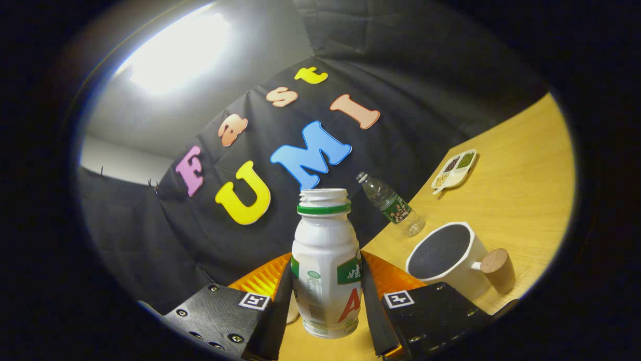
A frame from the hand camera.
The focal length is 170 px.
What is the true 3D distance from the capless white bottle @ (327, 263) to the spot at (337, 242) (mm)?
17 millimetres

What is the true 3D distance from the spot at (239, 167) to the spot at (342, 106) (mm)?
707 millimetres

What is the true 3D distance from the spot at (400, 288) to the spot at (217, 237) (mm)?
960 millimetres

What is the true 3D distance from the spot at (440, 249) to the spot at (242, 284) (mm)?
165 millimetres

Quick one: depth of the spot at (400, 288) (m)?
0.071 metres

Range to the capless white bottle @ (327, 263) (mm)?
94 millimetres

